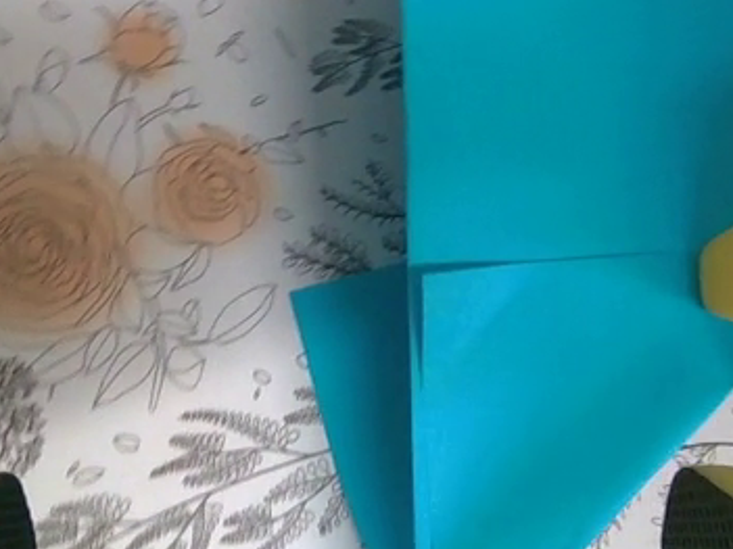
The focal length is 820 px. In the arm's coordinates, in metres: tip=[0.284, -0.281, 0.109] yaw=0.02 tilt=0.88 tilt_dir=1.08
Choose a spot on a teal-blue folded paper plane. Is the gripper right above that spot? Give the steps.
Teal-blue folded paper plane: at (596, 124)
Where the gripper would land: (123, 483)
Offset right in the image ~ 0.083 m
Offset up in the image ~ 0.074 m
Image right, in the arm's axes = (cos(yaw), sin(yaw)) = (cos(0.02), sin(0.02)) = (1.000, 0.020)
Image up, in the arm's axes = (-sin(yaw), cos(yaw)) = (-0.020, 1.000)
Move = offset right * image right + offset up * image up = 0.083 * (1.000, 0.020) + 0.074 * (-0.020, 1.000) = (0.082, 0.076) m
New position = tip + move = (0.284, -0.281) + (0.082, 0.076) = (0.366, -0.205) m
Length of the move = sqrt(0.082**2 + 0.076**2) = 0.112 m
Lined up (within 0.02 m)? 0.112 >= 0.02, so no
